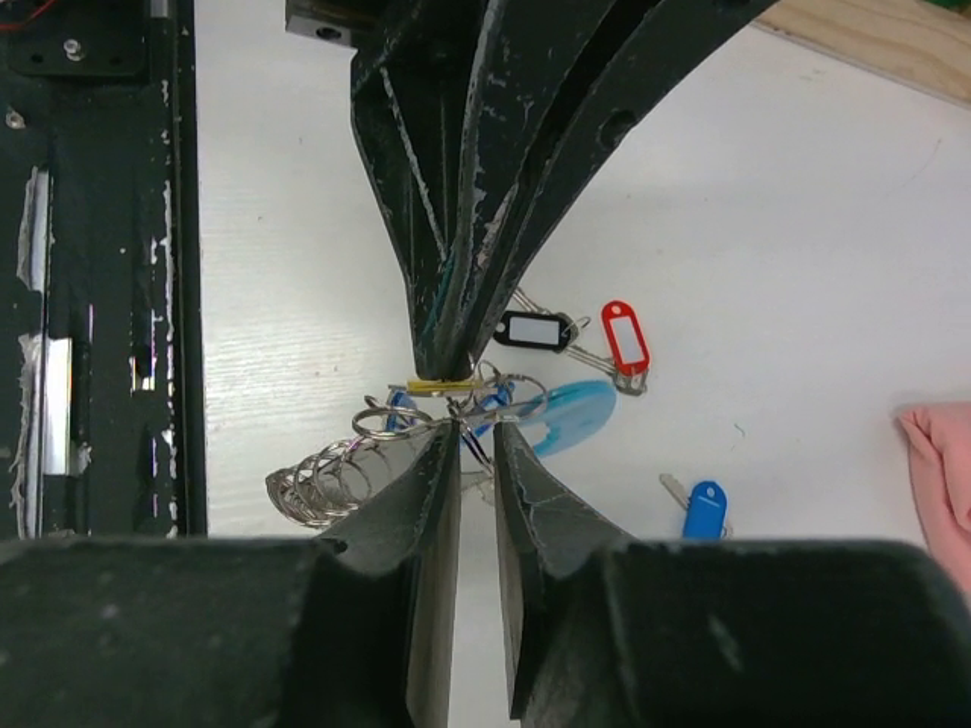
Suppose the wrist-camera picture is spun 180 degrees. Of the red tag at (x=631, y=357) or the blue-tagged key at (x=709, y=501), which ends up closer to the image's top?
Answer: the blue-tagged key
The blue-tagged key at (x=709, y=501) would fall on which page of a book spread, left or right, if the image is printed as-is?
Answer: right
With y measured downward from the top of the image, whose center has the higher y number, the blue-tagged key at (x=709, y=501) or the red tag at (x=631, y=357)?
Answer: the blue-tagged key
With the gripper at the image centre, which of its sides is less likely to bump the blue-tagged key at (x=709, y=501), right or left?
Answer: left
